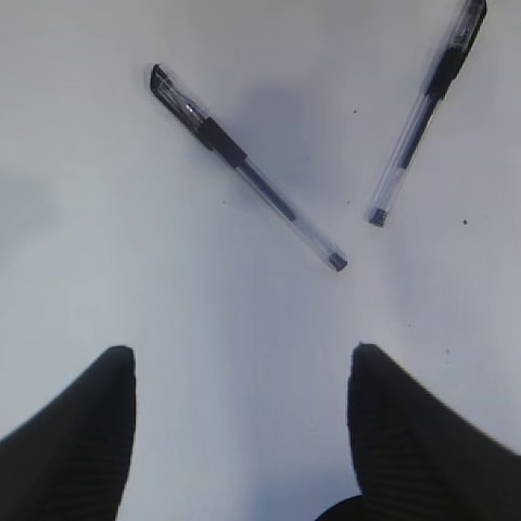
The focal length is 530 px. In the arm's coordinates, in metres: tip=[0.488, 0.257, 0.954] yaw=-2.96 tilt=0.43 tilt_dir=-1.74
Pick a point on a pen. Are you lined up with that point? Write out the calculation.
Pen: at (191, 114)
Going straight down, the gripper lands at: (188, 310)
Gap right in the picture: about -0.001 m
Gap up in the picture: about 0.108 m
Picture right, in the arm's axes = (cos(yaw), sin(yaw)) = (cos(-2.96), sin(-2.96)) = (-0.984, -0.181)
Picture up, in the arm's axes = (-sin(yaw), cos(yaw)) = (0.181, -0.984)
Move = gap right * picture right + gap up * picture up = -0.001 * (-0.984, -0.181) + 0.108 * (0.181, -0.984) = (0.021, -0.106) m
Target = tip + move = (0.488, 0.257) + (0.021, -0.106) = (0.509, 0.151) m
Distance to move = sqrt(0.021^2 + (-0.106)^2) = 0.108 m
Lined up (within 0.02 m)? 0.108 >= 0.02, so no
